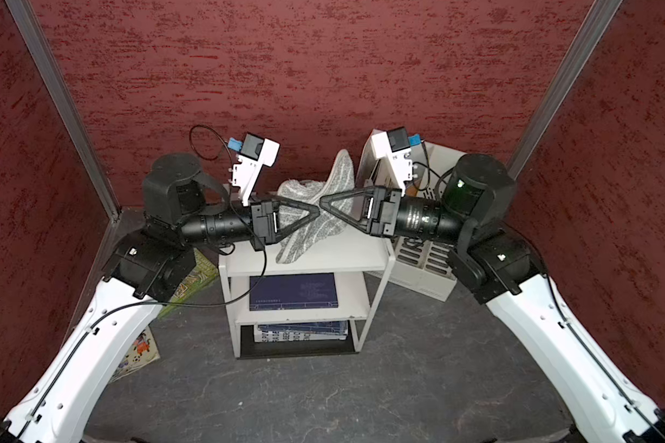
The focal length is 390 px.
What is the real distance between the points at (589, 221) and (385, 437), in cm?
65.3
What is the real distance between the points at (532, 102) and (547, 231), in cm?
33.0
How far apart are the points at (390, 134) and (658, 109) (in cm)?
57.8
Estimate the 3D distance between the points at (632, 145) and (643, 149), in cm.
2.5
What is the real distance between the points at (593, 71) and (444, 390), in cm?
77.6
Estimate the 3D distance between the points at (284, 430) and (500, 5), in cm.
99.8
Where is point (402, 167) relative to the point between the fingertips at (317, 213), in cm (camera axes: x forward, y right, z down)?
-2.0, 11.4, -6.1
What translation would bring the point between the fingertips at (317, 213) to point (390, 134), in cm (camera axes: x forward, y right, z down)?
-3.3, 9.3, -10.1
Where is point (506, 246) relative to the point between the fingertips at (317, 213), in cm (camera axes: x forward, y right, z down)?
-7.8, 22.2, 4.7
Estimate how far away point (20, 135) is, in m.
0.84
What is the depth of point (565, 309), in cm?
44.5
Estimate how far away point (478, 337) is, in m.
0.96
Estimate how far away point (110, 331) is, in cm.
42.0
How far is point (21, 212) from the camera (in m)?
0.84
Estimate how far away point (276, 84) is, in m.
0.95
